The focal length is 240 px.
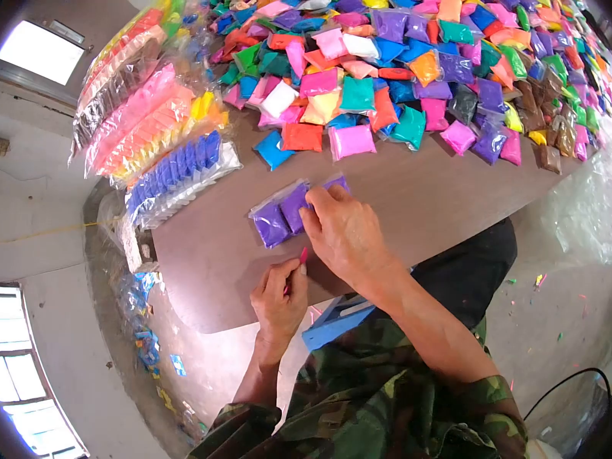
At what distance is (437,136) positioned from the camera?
312mm

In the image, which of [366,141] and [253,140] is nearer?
[366,141]

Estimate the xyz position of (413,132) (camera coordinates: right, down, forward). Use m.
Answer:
(0.164, -0.149, 0.310)

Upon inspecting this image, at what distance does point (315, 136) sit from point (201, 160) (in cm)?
19.5

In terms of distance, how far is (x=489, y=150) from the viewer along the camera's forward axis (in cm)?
27.3

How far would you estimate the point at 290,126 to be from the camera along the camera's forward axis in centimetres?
37.0

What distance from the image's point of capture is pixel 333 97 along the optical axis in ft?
1.032

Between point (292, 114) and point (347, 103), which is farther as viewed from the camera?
point (292, 114)

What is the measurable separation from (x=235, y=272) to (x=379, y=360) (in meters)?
0.290

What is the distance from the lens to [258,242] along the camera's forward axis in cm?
39.4

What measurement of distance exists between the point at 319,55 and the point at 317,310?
3.185 feet

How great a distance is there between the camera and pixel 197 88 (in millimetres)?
328

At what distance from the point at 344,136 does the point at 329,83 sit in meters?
0.090

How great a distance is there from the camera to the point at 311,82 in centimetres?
32.1

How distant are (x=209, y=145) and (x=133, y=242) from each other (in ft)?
3.943

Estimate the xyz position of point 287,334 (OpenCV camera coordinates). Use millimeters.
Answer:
(-29, 158, 327)

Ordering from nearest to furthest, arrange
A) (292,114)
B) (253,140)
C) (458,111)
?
(458,111)
(292,114)
(253,140)

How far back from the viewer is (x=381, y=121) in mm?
308

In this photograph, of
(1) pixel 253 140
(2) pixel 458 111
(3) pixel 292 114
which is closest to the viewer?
(2) pixel 458 111

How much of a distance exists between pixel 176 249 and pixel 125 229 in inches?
46.02

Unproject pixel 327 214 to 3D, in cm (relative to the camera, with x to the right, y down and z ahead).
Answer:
(2.4, -1.7, 26.2)

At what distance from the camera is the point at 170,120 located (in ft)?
1.001

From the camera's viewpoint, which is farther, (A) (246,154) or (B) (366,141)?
(A) (246,154)
